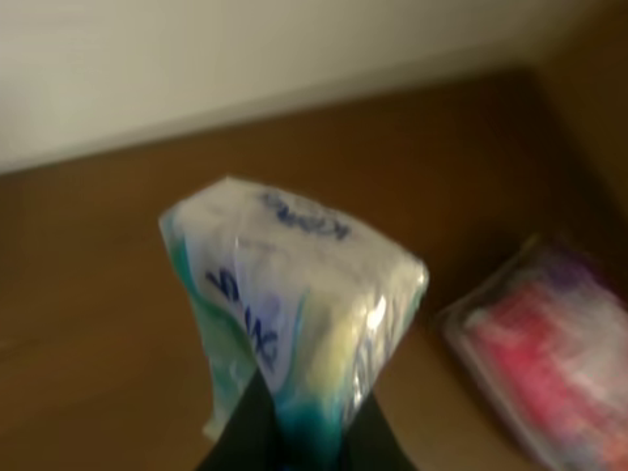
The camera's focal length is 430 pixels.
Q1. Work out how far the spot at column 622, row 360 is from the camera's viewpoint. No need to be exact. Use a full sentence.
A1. Along the camera's viewing axis, the spot at column 622, row 360 is 0.30 meters out.

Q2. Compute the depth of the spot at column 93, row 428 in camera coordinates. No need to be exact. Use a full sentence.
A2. From where the picture was taken, the spot at column 93, row 428 is about 0.23 meters away.

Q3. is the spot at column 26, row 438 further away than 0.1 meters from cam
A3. Yes

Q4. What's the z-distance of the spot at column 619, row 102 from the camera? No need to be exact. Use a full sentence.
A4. The estimated depth of the spot at column 619, row 102 from the camera is 0.44 meters.

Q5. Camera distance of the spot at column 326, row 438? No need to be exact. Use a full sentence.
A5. The picture puts the spot at column 326, row 438 at a depth of 0.07 meters.

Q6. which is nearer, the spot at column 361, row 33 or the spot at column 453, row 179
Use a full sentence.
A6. Comparing the spot at column 361, row 33 with the spot at column 453, row 179, the nearer to the camera is the spot at column 361, row 33.

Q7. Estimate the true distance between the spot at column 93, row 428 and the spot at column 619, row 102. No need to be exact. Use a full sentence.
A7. distance from the spot at column 93, row 428 to the spot at column 619, row 102 is roughly 0.54 meters

